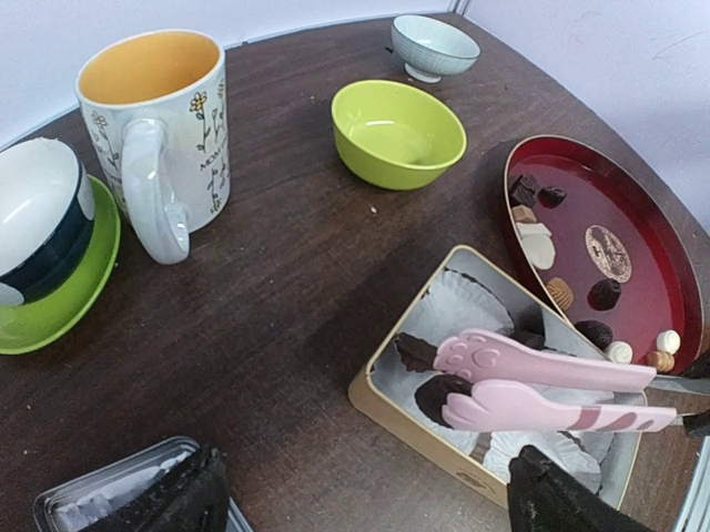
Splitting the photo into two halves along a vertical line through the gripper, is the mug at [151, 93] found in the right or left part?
left
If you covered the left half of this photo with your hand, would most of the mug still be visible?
no
